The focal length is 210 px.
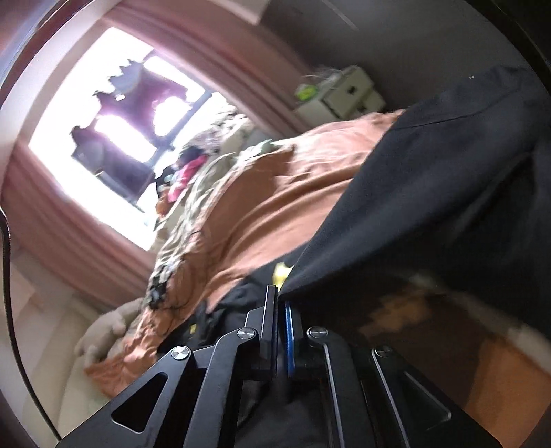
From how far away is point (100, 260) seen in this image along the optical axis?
112.8cm

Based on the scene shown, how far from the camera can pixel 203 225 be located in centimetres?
60.7

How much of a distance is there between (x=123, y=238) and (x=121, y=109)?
1101 mm

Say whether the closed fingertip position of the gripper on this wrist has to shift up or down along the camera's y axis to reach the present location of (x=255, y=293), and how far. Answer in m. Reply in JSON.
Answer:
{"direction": "down", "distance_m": 0.055}

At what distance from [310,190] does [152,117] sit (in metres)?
1.66

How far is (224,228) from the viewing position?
0.57 meters

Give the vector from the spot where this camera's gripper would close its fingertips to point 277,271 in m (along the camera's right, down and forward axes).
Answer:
(-0.003, 0.015, 0.194)

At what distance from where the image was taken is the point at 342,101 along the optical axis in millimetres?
944

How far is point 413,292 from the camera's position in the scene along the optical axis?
0.462 feet

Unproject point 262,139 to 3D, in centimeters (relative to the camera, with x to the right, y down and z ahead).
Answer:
(-10.5, -67.7, 136.5)

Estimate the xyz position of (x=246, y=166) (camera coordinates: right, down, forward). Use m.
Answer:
(-0.094, -0.211, 0.602)

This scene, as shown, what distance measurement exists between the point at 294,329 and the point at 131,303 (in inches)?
55.55

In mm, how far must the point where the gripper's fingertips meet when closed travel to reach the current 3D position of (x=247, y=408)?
188

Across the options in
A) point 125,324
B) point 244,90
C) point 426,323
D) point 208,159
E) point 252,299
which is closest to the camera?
point 426,323

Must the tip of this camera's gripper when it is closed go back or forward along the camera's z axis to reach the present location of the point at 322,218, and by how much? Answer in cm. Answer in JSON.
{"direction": "forward", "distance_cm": 19.0}

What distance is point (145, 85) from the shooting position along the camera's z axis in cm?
113.7

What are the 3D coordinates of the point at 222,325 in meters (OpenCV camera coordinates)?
(-0.103, 0.164, 0.363)

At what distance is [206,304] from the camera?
0.43 m

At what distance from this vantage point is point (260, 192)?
22.09 inches

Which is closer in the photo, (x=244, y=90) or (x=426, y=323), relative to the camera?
(x=426, y=323)

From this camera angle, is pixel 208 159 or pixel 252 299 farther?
pixel 208 159

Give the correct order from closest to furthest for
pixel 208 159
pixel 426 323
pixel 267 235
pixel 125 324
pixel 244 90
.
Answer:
pixel 426 323
pixel 267 235
pixel 125 324
pixel 244 90
pixel 208 159

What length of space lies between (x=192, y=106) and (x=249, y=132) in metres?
1.00

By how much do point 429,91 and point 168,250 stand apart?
168.7 centimetres

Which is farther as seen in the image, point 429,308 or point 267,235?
point 267,235

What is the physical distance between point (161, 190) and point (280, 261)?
6.002 feet

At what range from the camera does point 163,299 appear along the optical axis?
0.61 meters
